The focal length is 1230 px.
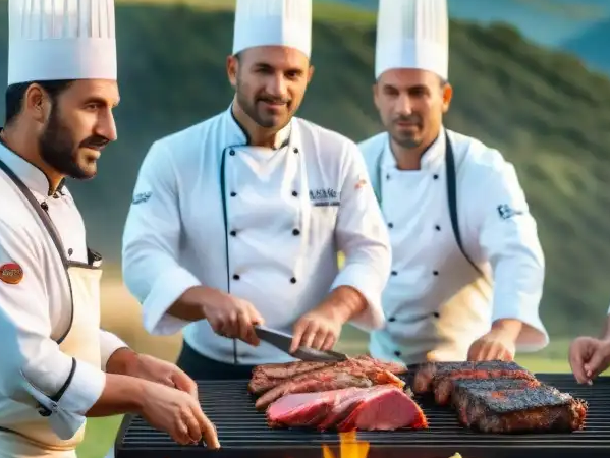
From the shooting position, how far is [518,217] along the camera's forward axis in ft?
16.1

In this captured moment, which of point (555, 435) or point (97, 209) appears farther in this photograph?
point (97, 209)

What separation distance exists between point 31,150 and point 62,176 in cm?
12

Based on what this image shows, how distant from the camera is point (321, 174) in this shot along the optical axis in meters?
4.63

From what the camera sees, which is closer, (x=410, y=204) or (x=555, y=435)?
(x=555, y=435)

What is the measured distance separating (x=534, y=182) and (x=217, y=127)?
9117 mm

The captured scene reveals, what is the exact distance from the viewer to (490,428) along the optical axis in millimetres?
3291

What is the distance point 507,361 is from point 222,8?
10.6 meters

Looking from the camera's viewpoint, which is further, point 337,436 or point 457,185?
point 457,185

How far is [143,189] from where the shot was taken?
4591 millimetres

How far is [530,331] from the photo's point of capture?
4755 millimetres

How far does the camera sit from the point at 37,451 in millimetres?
2987

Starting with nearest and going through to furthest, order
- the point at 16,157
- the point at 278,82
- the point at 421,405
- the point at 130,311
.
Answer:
the point at 16,157 → the point at 421,405 → the point at 278,82 → the point at 130,311

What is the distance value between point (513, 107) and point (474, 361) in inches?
398

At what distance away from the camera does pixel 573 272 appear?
42.8ft

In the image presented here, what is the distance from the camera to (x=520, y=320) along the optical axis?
4.68 meters

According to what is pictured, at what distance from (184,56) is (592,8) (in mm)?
4532

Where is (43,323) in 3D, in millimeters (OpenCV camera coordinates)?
(-606, 219, 2891)

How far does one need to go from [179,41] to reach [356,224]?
382 inches

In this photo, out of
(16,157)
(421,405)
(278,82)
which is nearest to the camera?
(16,157)

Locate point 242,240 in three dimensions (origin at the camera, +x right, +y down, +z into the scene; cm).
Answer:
(-23, 4, 456)

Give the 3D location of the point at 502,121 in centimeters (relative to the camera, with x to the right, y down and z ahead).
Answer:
(223, -122, 1381)

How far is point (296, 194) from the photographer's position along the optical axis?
4.59 metres
